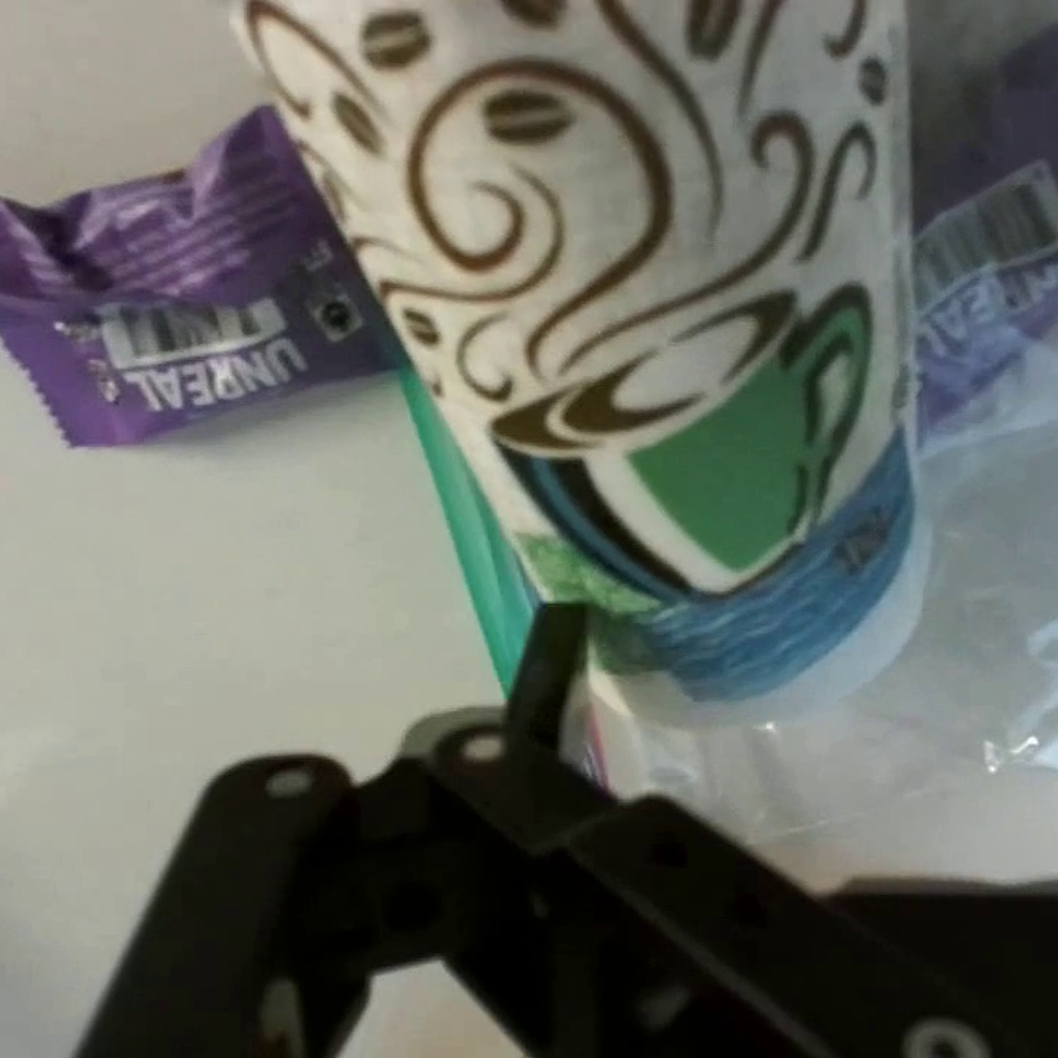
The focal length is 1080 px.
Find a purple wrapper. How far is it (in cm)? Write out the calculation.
Position in the image: (171, 296)
Edge pixels: (124, 184), (194, 420)
Apparent span = sqrt((194 - 124)**2 + (420 - 184)**2) = 246 px
Actual span ~ 4.1 cm
Distance = focal length * actual span / apparent span = 1080 * 4.1 / 246 = 18.0 cm
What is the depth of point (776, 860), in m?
0.25
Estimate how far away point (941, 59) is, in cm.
17.7
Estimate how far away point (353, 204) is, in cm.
12.6
